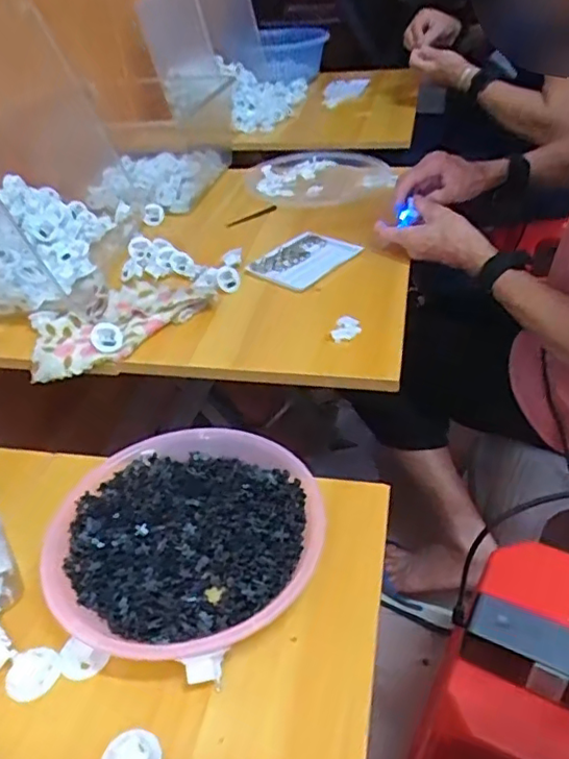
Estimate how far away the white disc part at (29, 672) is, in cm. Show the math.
Edge pixels: (6, 675), (60, 675)
Physical size ≈ 3.4 cm
Size in pixels = 60 − 6 = 54 px
Focal length ≈ 610 px
Distance from the camera = focal length × physical size / size in pixels = 610 × 3.4 / 54 = 38.4 cm
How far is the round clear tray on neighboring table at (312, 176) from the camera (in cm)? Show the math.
Edge pixels: (245, 179), (396, 179)
Physical size ≈ 25.5 cm
Size in pixels = 396 − 245 = 151 px
Distance from the camera = focal length × physical size / size in pixels = 610 × 25.5 / 151 = 103.0 cm
